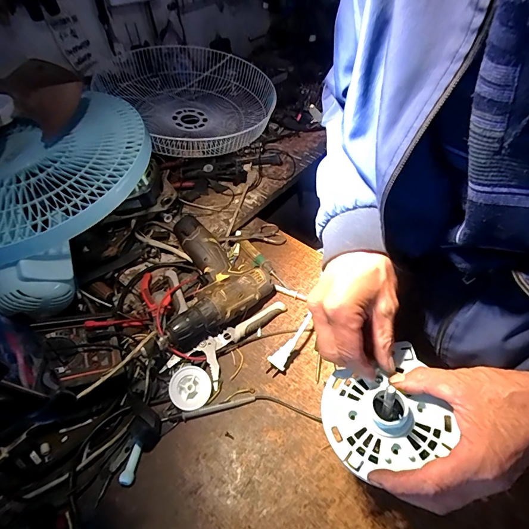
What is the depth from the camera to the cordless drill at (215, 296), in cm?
52.9
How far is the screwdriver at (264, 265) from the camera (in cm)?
60.8
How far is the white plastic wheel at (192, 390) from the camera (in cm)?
45.3
